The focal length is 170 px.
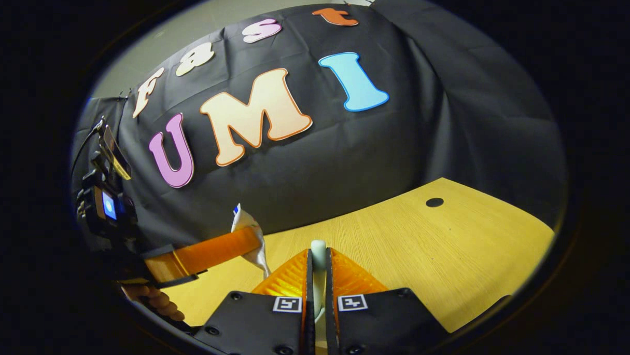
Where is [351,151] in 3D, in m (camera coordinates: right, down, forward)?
(0.116, -0.092, 0.513)

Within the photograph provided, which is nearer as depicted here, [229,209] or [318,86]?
[318,86]

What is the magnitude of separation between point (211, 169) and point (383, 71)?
0.768 metres

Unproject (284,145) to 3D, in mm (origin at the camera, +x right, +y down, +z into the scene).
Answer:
(-99, -117, 527)

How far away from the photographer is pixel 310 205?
21.79 inches

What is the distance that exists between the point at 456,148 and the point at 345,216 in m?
0.534

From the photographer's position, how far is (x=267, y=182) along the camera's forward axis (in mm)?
548

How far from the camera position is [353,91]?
1.588 ft

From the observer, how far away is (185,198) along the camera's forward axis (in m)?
0.551

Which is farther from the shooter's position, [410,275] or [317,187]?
[317,187]

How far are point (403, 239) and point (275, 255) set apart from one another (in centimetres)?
33.2

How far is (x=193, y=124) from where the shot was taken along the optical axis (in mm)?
500

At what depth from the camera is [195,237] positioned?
59.4cm

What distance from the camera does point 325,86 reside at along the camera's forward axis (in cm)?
49.5

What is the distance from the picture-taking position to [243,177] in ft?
1.798

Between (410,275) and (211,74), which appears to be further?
(211,74)

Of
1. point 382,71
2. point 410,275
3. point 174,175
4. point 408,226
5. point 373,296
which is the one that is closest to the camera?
point 373,296

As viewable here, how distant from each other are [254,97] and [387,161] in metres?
0.518

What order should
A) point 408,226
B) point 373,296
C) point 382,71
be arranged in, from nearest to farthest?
point 373,296 → point 408,226 → point 382,71

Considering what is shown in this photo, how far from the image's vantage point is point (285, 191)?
55.0 centimetres

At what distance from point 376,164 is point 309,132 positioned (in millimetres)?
243

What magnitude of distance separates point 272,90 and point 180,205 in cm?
66.5

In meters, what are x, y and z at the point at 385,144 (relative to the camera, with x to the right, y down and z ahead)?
(0.228, -0.123, 0.502)
